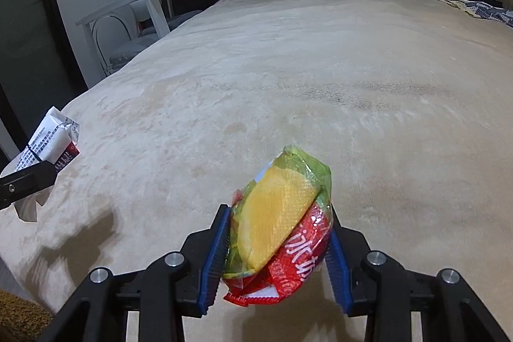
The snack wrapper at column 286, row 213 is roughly 36 millimeters across.
